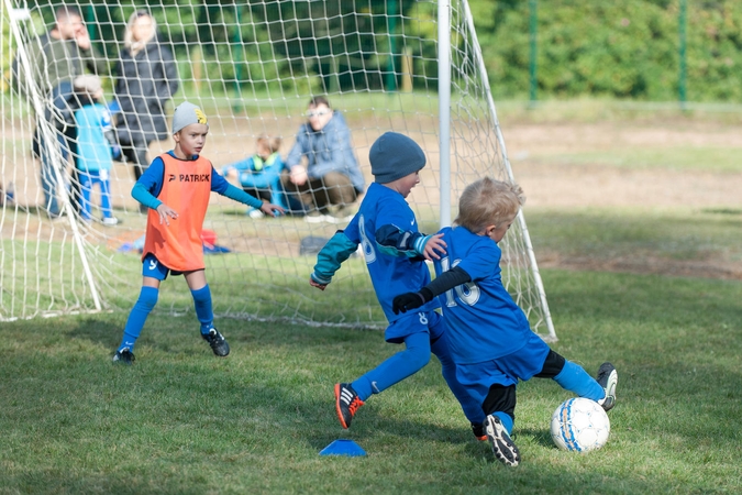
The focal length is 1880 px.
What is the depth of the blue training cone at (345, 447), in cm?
791.4
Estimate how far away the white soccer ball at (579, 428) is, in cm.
800.8
